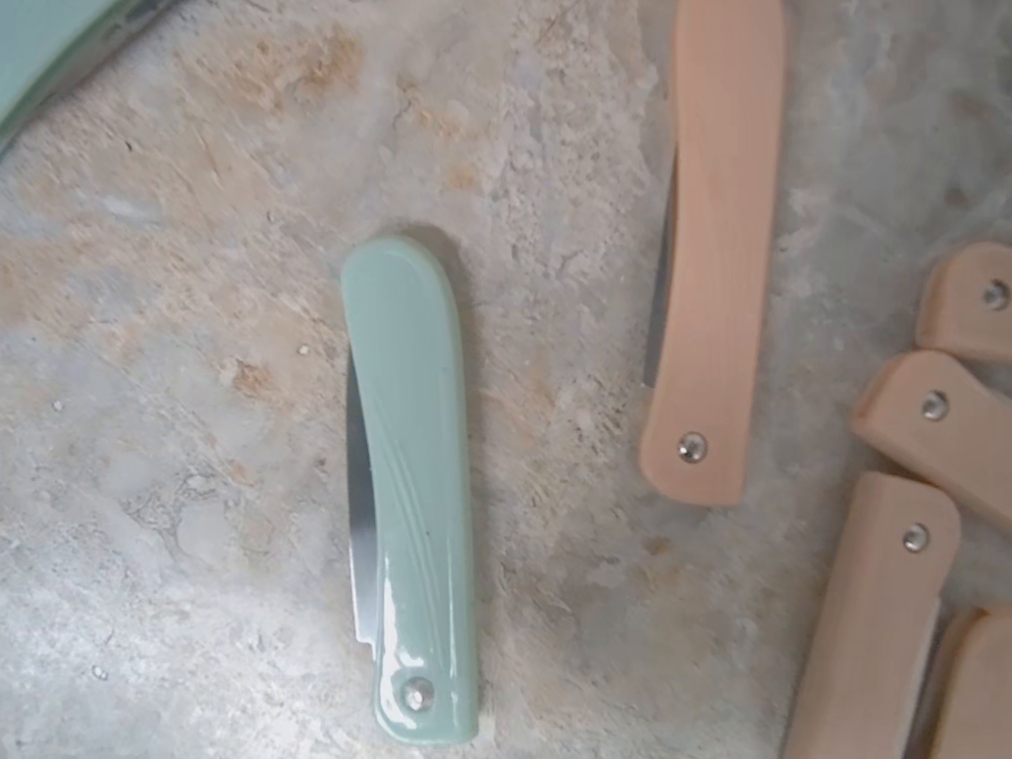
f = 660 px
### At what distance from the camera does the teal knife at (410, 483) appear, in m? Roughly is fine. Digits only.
0.14

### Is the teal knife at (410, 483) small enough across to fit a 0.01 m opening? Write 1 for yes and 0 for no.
0

